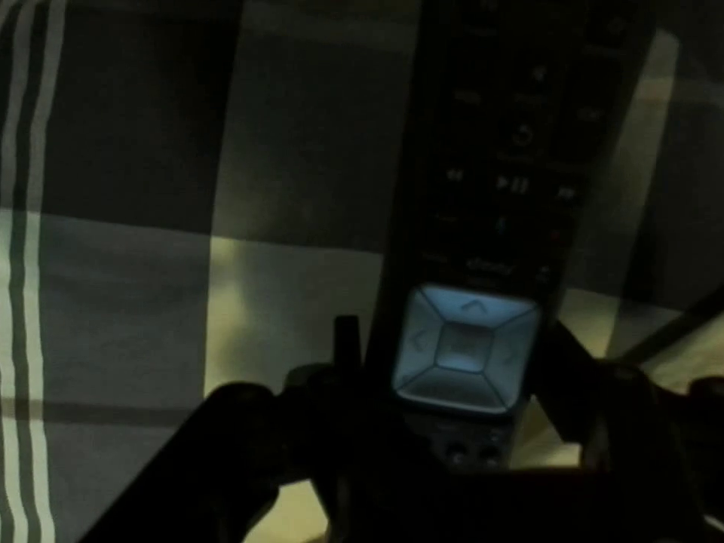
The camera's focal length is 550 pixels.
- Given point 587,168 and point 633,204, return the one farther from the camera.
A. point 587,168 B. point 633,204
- B.
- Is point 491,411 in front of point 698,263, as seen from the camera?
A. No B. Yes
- B.
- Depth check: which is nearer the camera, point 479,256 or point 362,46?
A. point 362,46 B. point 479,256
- B.
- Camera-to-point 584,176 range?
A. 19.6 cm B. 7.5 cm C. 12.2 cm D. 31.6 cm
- C.
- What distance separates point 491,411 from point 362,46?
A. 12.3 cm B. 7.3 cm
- A.
